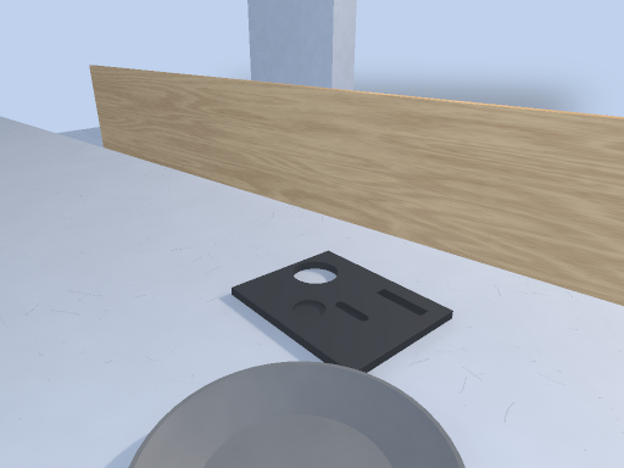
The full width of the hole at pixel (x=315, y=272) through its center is 4.6 centimeters.
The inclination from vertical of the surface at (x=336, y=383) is 60 degrees.
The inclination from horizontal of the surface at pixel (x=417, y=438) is 29 degrees.
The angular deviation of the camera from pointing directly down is 66 degrees.
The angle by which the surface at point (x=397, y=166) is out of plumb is 0 degrees.
